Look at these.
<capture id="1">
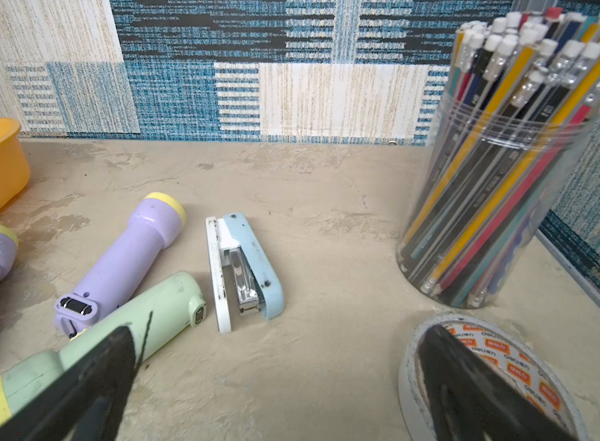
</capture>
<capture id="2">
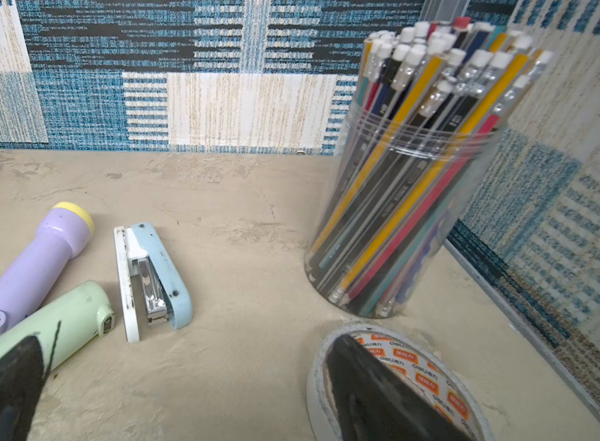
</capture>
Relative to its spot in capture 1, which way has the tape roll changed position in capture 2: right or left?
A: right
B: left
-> B
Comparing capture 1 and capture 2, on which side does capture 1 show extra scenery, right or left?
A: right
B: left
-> B
